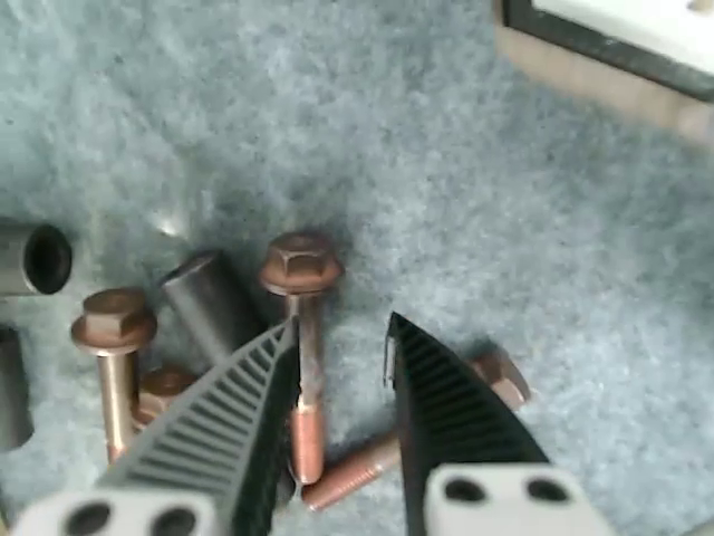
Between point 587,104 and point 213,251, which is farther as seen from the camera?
point 213,251

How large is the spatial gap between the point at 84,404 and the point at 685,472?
173 millimetres

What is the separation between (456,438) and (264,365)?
0.043m

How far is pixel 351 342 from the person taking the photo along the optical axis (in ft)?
0.446

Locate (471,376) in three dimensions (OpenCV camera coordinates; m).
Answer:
(0.023, 0.021, 0.101)

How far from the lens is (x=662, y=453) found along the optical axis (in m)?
0.136

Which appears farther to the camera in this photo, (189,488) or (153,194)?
(153,194)

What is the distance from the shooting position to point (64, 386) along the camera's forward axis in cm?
15.1

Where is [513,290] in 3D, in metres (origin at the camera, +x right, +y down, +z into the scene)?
(0.039, 0.005, 0.126)

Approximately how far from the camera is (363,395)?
14.1 cm

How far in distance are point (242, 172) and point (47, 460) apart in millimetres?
118

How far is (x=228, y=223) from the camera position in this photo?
128mm

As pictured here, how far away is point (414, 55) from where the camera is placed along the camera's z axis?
110mm

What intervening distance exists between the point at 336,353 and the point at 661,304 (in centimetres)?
8.2

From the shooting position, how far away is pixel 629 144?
111mm

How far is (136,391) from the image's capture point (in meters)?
0.136
